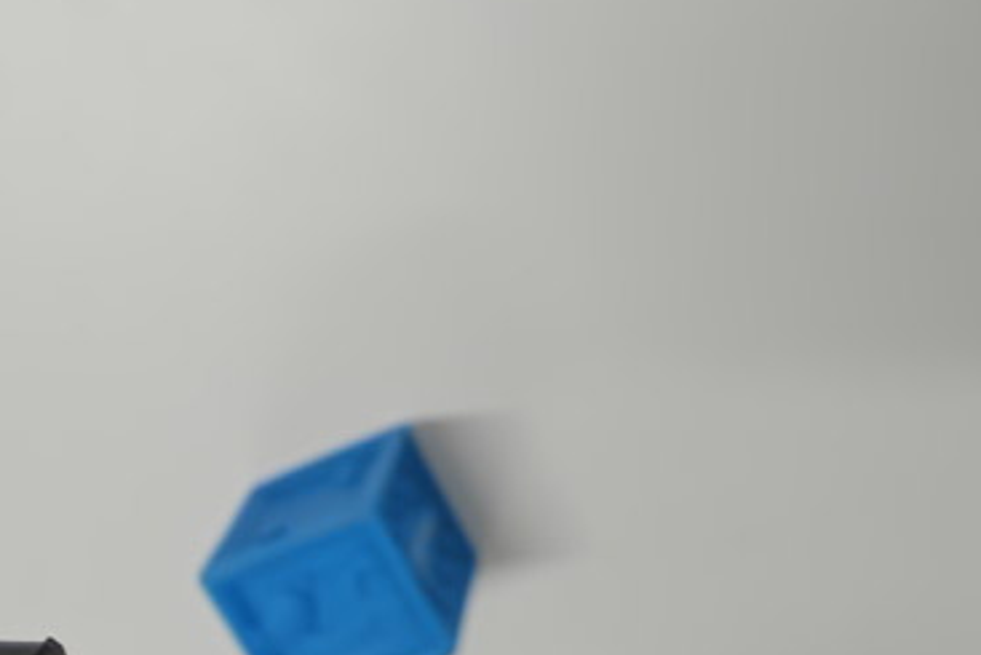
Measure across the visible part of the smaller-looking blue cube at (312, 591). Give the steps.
Actual span ~ 7.1 cm
Endpoints: (233, 632), (455, 520)
Span in pixels = sqrt((455 - 233)**2 + (632 - 520)**2) = 249 px
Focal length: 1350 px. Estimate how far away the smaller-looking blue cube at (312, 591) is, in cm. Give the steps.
Distance from the camera = focal length * actual span / span in pixels = 1350 * 7.1 / 249 = 38.5 cm
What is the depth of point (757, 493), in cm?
41.9
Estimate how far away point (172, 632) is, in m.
0.441
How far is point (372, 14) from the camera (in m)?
0.370
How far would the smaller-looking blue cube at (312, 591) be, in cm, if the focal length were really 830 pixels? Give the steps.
Distance from the camera = focal length * actual span / span in pixels = 830 * 7.1 / 249 = 23.7 cm
